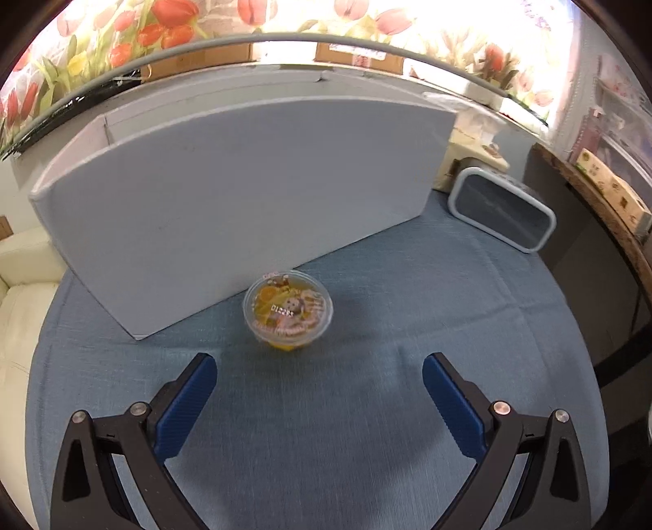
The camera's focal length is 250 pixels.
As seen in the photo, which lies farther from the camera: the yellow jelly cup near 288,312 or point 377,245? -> Point 377,245
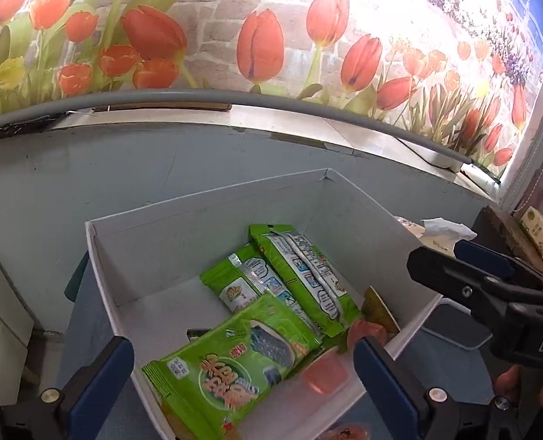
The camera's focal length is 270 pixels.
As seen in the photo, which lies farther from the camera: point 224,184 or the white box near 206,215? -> Point 224,184
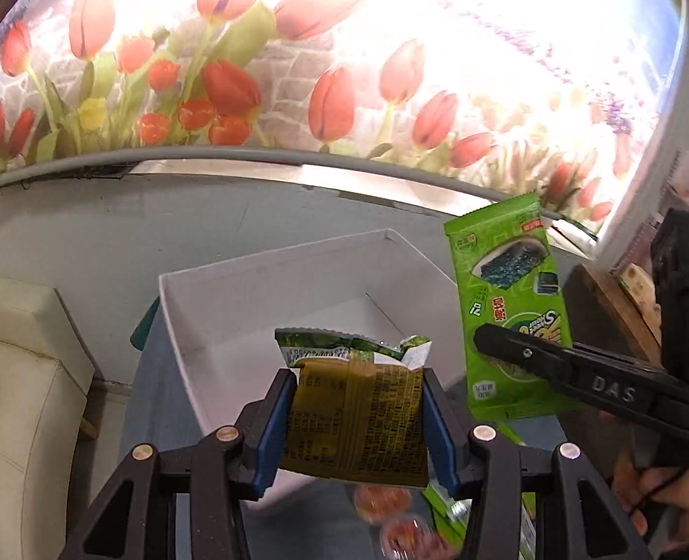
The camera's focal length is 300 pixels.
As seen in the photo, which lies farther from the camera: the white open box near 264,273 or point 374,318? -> Point 374,318
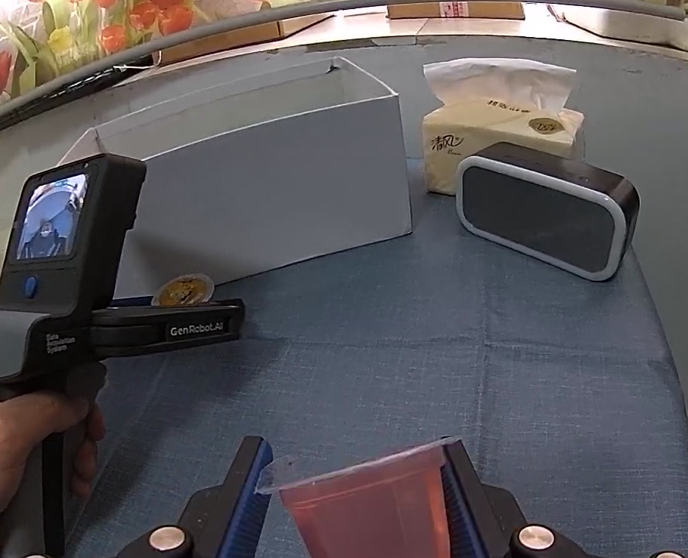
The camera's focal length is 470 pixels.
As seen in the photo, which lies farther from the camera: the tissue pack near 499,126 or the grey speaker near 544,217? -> The tissue pack
